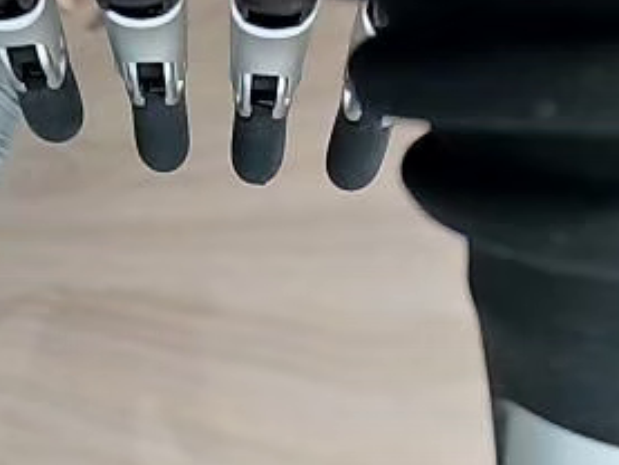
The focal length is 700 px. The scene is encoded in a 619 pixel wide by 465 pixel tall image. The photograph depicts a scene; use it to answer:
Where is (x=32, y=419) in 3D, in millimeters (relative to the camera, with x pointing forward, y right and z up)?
(442, -187, -125)

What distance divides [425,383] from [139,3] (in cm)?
19.6

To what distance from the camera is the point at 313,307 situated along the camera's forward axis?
1.092 feet

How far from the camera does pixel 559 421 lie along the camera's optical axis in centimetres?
6.8

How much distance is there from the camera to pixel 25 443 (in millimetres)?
434

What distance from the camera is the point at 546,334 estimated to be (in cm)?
6.5

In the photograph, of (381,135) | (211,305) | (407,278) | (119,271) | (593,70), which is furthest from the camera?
(119,271)

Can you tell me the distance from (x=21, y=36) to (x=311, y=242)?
0.226 metres

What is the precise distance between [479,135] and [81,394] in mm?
400

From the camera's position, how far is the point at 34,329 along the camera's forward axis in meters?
0.486

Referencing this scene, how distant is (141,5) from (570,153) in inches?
3.90

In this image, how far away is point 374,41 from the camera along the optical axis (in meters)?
0.069

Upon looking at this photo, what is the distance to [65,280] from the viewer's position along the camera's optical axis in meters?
0.484

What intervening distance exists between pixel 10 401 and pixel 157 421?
168 mm

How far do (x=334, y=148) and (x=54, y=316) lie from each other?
36.8 centimetres

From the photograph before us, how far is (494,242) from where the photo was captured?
65mm

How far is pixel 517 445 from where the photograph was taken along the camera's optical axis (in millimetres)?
74

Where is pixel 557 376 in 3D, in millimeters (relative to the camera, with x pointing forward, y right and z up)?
(66, 22, -13)

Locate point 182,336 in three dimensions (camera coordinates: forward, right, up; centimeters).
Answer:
(38.1, -7.1, -5.7)

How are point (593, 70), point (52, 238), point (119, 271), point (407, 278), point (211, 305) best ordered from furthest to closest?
1. point (52, 238)
2. point (119, 271)
3. point (211, 305)
4. point (407, 278)
5. point (593, 70)

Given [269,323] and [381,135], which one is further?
[269,323]

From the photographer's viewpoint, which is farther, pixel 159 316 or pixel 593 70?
pixel 159 316

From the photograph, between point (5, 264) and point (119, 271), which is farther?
point (5, 264)
